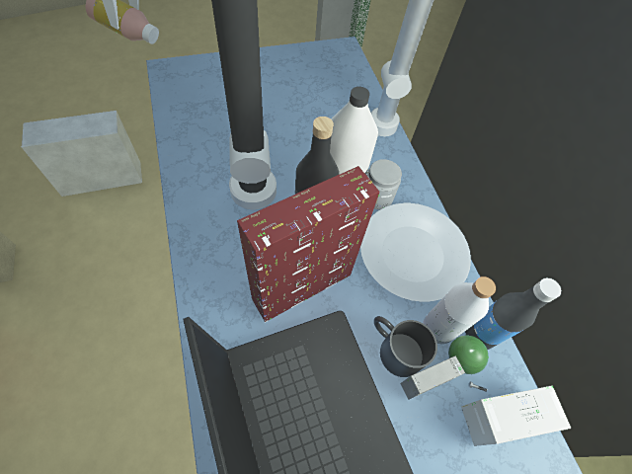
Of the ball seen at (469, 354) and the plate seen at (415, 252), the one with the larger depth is the plate.
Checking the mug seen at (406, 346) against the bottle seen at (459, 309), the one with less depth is the bottle.
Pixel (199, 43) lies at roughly 2313 mm from the camera.
